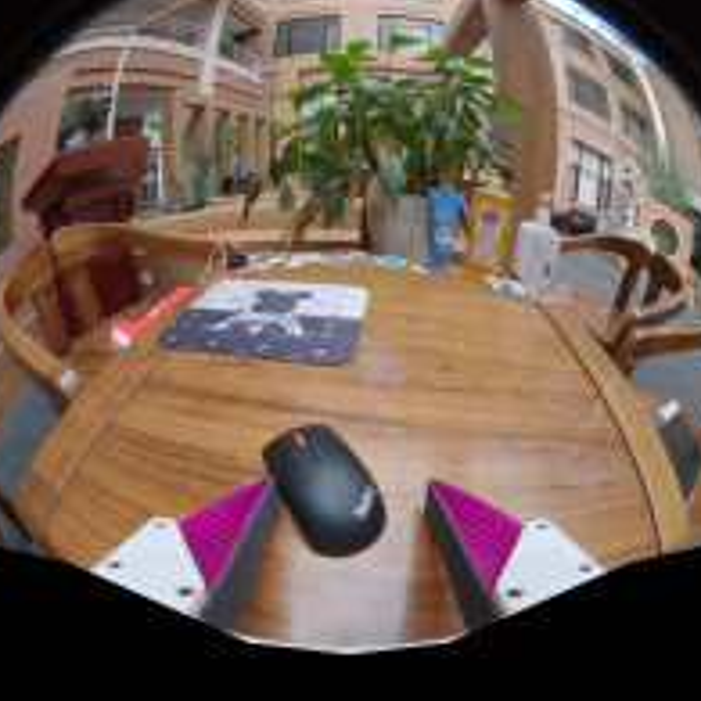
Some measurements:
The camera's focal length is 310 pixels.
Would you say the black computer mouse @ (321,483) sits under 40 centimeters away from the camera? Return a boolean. true
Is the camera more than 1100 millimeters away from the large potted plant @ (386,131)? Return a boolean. false
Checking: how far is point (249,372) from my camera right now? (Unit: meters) around 0.304 meters
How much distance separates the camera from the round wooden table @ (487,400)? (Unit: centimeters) around 27.6 centimeters
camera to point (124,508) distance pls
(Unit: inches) around 6.4 inches
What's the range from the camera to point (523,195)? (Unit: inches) around 53.2 inches
